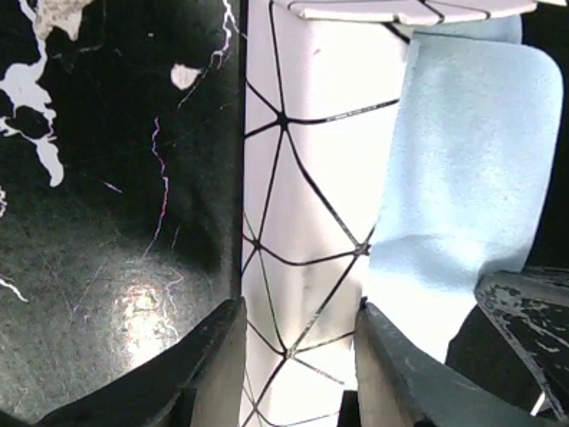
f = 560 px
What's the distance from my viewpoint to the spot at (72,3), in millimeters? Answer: Its depth is about 105 mm.
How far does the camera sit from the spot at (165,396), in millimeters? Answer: Approximately 83 mm.
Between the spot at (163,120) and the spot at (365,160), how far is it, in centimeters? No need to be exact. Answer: roughly 4 cm
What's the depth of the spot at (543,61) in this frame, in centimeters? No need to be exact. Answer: Maybe 13 cm.
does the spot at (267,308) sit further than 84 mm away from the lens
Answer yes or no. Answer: Yes.
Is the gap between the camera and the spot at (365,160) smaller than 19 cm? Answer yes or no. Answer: Yes.
